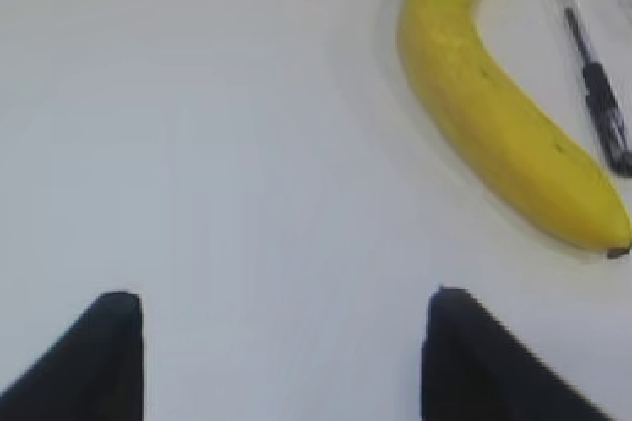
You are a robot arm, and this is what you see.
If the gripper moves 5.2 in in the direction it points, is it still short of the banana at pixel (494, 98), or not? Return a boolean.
True
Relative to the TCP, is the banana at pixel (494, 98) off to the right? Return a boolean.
True
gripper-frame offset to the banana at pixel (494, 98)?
Right: 4.0 in / down: 2.0 in / forward: 10.4 in
